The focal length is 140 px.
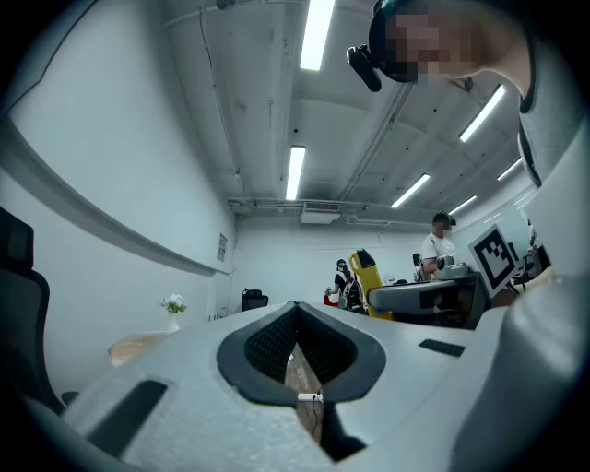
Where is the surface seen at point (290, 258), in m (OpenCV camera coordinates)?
(-0.125, 0.663, 3.621)

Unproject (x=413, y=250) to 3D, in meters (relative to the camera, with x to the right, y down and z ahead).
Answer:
(4.290, 0.611, 4.147)

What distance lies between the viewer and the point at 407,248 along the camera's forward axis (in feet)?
13.59

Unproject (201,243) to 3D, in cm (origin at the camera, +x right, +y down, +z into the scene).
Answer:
(-149.1, 16.3, 195.1)

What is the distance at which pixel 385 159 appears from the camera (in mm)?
2731

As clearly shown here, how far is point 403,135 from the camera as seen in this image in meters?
2.12

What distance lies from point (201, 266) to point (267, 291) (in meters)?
1.70

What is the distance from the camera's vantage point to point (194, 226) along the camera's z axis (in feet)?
5.79

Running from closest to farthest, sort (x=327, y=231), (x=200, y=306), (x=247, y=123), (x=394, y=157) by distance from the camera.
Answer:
(x=247, y=123), (x=200, y=306), (x=394, y=157), (x=327, y=231)

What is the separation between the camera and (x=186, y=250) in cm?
155.8

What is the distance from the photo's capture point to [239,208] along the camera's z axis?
344.2 cm

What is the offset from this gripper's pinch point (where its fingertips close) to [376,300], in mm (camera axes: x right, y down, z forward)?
(100, 36, 50)

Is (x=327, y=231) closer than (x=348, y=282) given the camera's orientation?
No

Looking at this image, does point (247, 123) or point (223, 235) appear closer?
point (247, 123)

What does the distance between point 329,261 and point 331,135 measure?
117.90 inches

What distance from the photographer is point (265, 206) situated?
3457 millimetres

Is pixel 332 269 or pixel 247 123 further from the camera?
pixel 332 269

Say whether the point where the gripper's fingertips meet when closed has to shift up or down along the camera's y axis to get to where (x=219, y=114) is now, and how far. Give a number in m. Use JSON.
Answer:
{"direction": "up", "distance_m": 1.545}

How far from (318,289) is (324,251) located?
106.8 centimetres

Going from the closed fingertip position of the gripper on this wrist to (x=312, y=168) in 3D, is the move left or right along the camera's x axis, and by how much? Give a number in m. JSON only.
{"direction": "right", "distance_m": 0.373}

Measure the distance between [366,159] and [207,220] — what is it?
3.23 metres

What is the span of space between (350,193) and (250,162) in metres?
2.57

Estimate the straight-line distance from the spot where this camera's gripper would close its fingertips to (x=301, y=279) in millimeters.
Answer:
3540

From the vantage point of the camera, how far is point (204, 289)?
85.99 inches

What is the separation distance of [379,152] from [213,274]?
4453 mm

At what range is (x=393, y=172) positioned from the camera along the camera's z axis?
311.4cm

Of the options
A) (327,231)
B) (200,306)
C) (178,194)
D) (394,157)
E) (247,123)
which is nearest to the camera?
(178,194)
